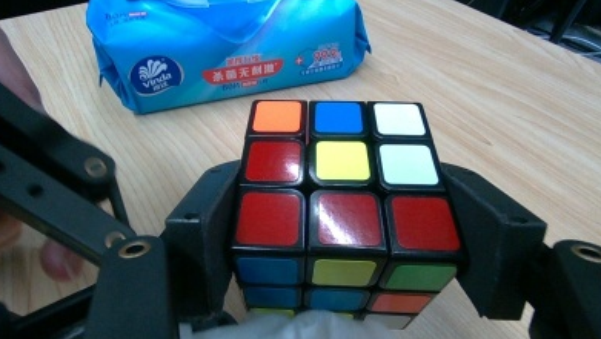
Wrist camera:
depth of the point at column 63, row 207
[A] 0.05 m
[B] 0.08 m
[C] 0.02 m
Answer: [B] 0.08 m
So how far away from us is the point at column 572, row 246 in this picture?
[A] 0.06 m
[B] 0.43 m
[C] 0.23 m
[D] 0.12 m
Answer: [A] 0.06 m
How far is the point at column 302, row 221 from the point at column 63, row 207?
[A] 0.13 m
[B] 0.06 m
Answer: [B] 0.06 m
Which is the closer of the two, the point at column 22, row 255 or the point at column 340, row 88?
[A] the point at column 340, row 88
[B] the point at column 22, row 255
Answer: [B] the point at column 22, row 255
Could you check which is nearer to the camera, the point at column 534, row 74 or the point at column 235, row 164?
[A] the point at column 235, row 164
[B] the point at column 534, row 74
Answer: [A] the point at column 235, row 164
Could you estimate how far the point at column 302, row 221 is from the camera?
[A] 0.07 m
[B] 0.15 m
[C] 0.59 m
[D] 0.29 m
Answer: [A] 0.07 m
